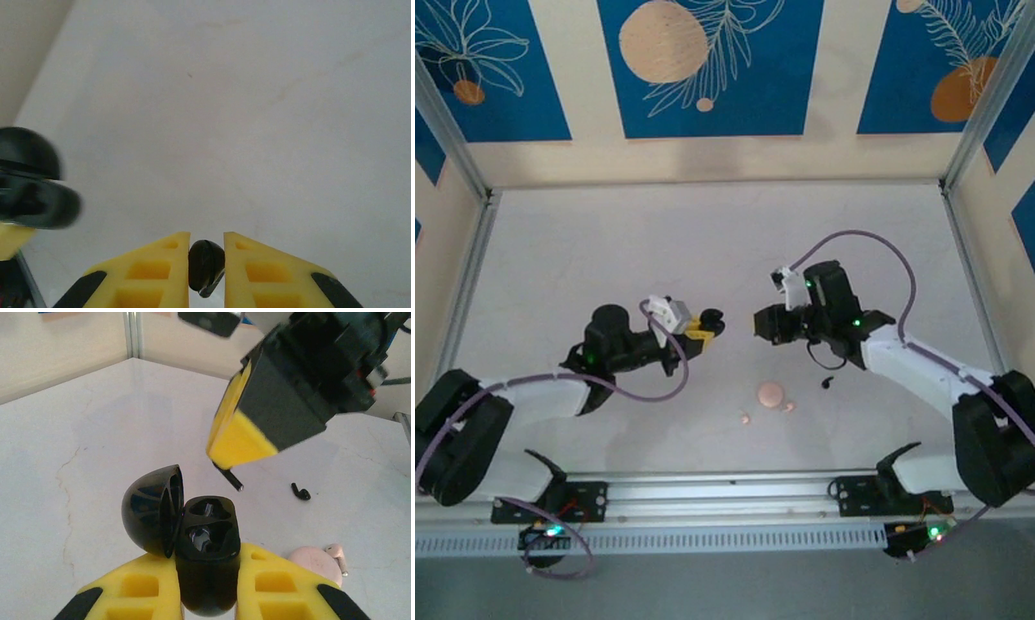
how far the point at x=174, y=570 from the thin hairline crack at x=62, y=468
approximately 32.7 centimetres
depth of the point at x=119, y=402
approximately 50.3 centimetres
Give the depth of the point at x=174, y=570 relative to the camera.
approximately 6.8 centimetres
